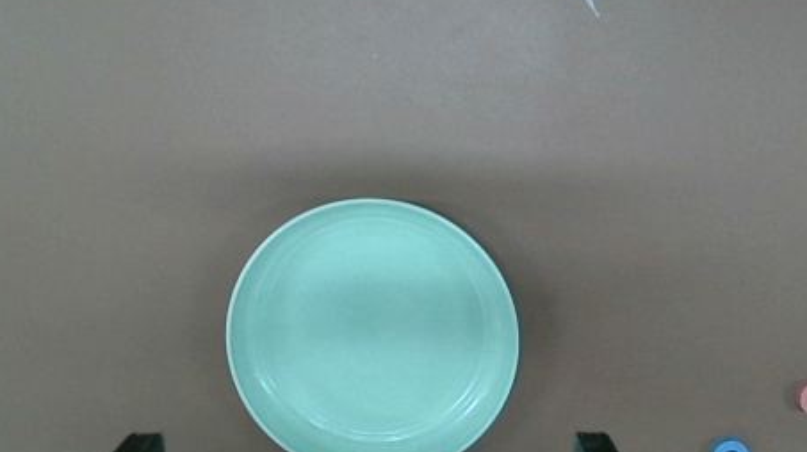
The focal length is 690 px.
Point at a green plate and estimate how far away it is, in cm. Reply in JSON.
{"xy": [371, 317], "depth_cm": 48.6}
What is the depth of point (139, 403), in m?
0.50
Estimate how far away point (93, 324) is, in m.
0.50
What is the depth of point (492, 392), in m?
0.47
